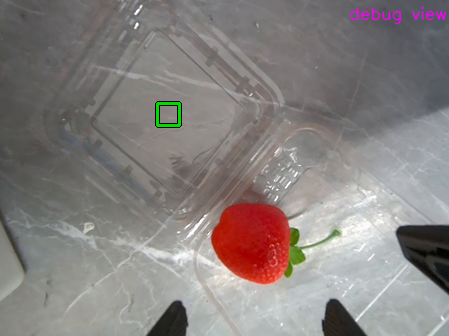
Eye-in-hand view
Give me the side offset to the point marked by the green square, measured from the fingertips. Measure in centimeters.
5.3 cm to the left

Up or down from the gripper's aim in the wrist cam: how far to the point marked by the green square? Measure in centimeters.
4.7 cm up

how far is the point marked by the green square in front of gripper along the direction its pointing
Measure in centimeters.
8.7 cm

